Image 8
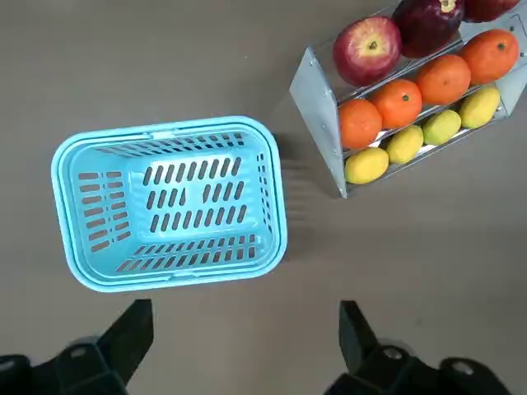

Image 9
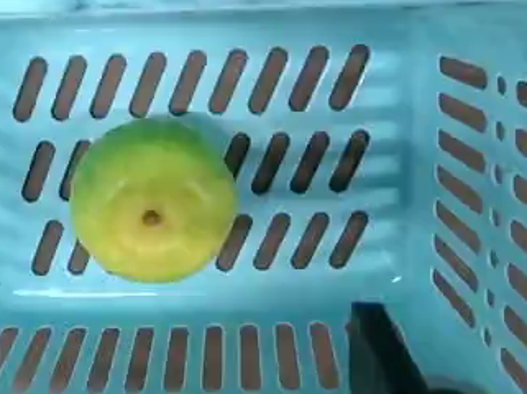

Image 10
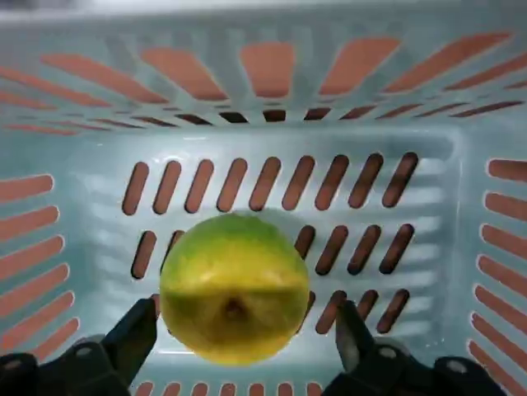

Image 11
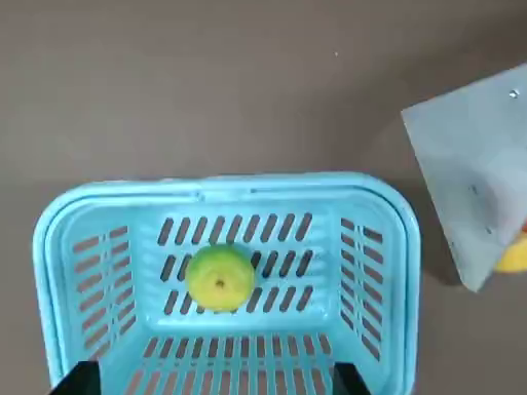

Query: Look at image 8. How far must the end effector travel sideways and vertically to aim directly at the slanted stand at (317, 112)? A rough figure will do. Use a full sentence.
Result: To face the slanted stand at (317, 112) head-on, the hand should translate 8 centimeters right and 15 centimeters up.
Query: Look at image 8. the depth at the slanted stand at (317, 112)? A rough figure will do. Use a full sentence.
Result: The image puts the slanted stand at (317, 112) at a depth of 50 centimeters.
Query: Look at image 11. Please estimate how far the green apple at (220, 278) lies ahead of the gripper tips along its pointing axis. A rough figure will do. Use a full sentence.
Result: Ignoring sideways offset, the green apple at (220, 278) is ahead of the fingertips along the gripper's axis by 29 centimeters.
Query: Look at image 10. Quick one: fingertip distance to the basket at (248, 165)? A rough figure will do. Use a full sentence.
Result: The gap between the jaw tips and the basket at (248, 165) is about 9 centimeters.
